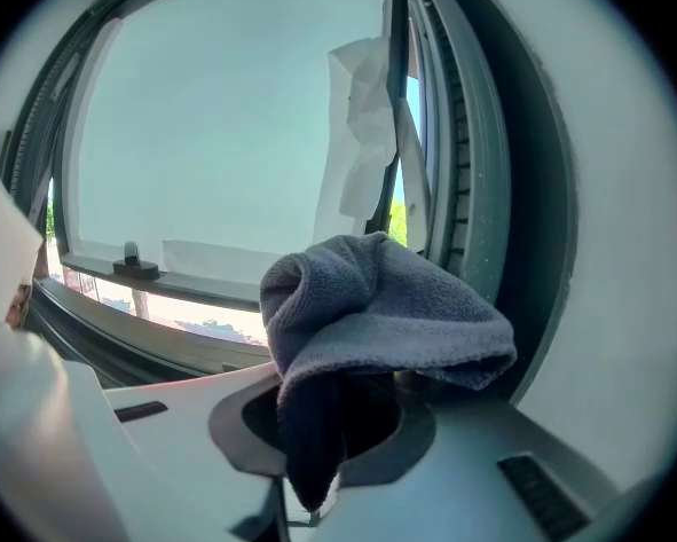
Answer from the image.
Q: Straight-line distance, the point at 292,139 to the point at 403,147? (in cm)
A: 15
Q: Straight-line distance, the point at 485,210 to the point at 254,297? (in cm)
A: 26
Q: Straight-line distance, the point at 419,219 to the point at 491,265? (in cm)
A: 7
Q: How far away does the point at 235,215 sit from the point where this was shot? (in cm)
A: 22
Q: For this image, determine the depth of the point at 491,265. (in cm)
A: 7
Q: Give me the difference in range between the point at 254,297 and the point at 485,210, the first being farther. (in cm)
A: 16
